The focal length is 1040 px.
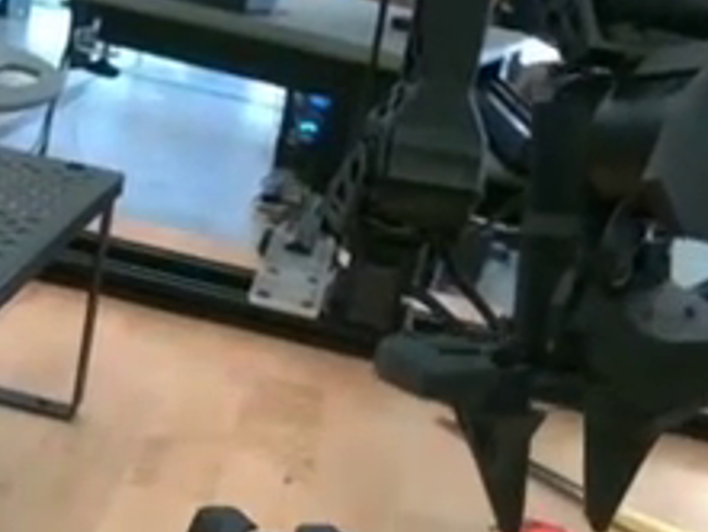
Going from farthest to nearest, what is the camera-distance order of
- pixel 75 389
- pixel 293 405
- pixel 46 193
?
pixel 293 405, pixel 75 389, pixel 46 193

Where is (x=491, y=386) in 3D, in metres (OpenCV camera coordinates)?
(0.057, 0.053, 0.462)

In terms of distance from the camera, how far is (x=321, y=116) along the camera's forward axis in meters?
1.142

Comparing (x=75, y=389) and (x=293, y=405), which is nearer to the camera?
(x=75, y=389)

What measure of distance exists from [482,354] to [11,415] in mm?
250

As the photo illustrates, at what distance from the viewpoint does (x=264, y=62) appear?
1.141 metres

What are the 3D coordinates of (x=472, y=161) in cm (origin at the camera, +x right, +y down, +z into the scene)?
(7.1, -6.4, 68.9)

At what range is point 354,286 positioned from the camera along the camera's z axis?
72.9 centimetres

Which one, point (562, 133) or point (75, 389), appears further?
point (75, 389)

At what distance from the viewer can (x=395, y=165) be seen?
0.682 meters

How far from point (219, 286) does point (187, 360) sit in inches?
4.07

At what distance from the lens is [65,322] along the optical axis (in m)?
0.661

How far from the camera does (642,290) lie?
46.5cm

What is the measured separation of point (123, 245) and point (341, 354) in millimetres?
186

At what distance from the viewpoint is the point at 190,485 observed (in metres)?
0.513

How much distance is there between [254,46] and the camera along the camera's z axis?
1139 mm

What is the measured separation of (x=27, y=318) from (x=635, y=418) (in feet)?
1.230

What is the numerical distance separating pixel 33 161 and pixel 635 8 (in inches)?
11.05

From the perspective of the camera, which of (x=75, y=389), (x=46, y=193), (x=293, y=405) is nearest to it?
(x=46, y=193)

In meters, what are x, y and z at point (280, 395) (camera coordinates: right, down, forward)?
(-0.047, 0.080, 0.636)

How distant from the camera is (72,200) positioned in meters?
0.462

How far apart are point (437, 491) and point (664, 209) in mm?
225
